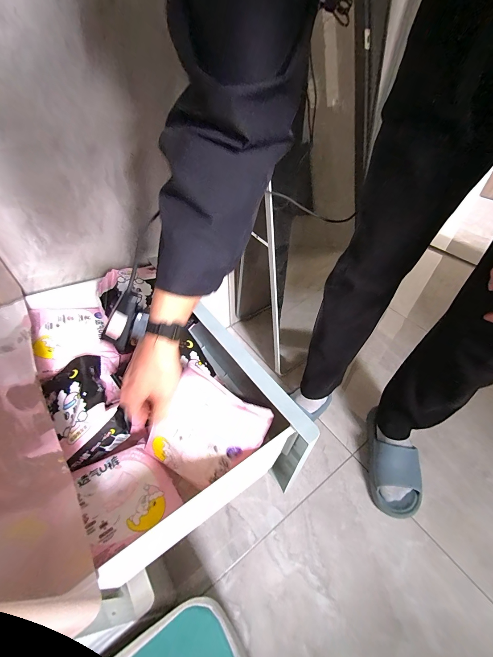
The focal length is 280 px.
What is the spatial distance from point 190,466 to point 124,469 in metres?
0.108

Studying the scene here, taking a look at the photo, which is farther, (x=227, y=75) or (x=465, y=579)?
(x=465, y=579)

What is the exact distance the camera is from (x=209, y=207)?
1.063 feet

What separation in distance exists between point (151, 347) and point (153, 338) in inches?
0.53

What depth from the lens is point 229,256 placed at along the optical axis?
352 mm

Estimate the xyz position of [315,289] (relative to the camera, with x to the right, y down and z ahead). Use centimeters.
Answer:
(33.3, -18.7, 133.5)

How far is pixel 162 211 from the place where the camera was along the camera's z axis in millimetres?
330

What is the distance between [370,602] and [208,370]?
57.2 cm

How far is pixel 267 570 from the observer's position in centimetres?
58.7

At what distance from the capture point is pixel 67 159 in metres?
0.497

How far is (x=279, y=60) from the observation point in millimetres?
256

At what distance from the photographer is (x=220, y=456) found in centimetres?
39.7

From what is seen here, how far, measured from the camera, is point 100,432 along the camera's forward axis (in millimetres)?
436

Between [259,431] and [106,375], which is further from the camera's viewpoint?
[106,375]

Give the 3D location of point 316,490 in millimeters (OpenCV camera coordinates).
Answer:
(174, 403, 685)

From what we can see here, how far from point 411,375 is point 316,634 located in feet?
1.777

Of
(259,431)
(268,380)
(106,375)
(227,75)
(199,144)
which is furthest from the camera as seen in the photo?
(106,375)

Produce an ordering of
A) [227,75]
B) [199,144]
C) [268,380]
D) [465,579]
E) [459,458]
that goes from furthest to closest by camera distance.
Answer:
[459,458], [465,579], [268,380], [199,144], [227,75]

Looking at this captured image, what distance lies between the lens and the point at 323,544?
2.016 ft

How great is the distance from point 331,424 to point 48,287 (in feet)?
2.599

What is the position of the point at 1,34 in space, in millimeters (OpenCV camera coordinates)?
(-337, -404, 379)

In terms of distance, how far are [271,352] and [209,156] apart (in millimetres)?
721
